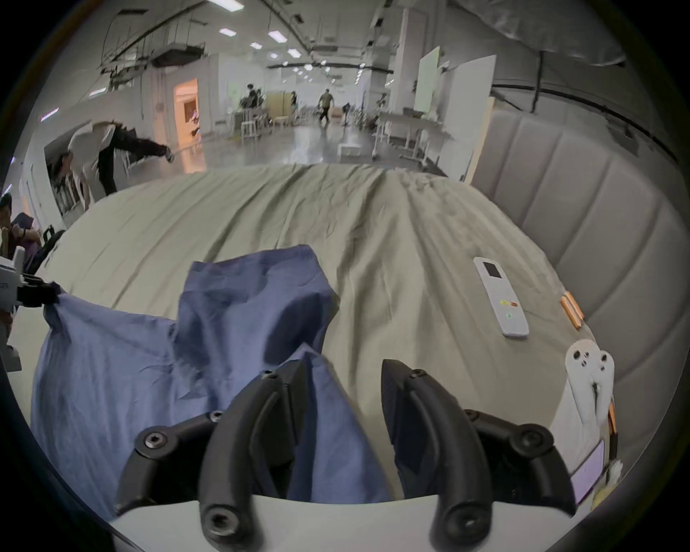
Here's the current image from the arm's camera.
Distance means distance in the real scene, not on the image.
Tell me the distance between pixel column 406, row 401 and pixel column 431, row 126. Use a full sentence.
The distance separating pixel column 406, row 401 and pixel column 431, row 126 is roughly 328.4 centimeters.
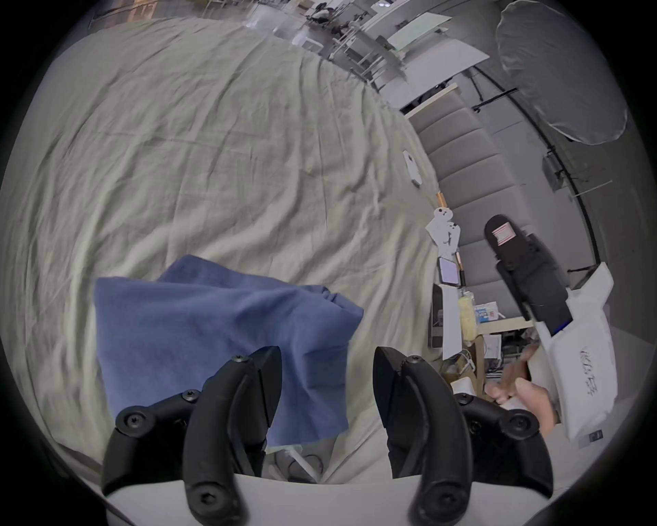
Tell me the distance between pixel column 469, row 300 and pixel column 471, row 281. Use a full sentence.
The distance separating pixel column 469, row 300 and pixel column 471, row 281 is roughly 12.0 centimeters.
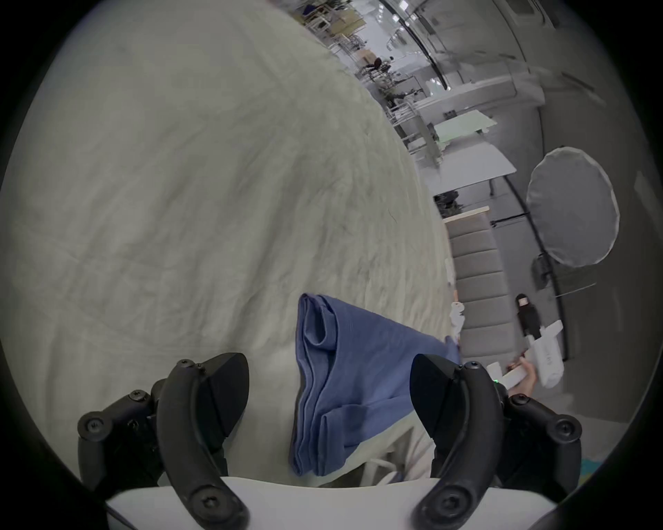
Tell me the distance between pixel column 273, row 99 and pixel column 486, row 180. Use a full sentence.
The distance separating pixel column 273, row 99 and pixel column 486, row 180 is roughly 322.9 centimeters.
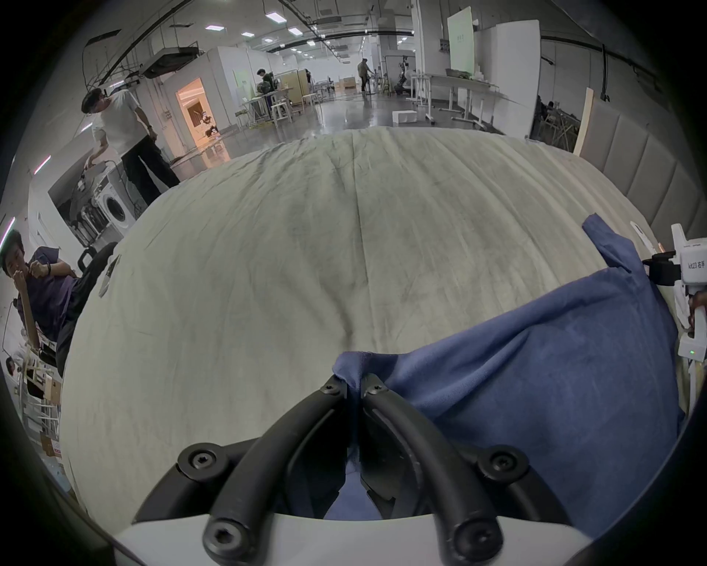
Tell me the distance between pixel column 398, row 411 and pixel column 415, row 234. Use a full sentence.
The distance separating pixel column 398, row 411 and pixel column 415, row 234 is roughly 19.2 centimeters.
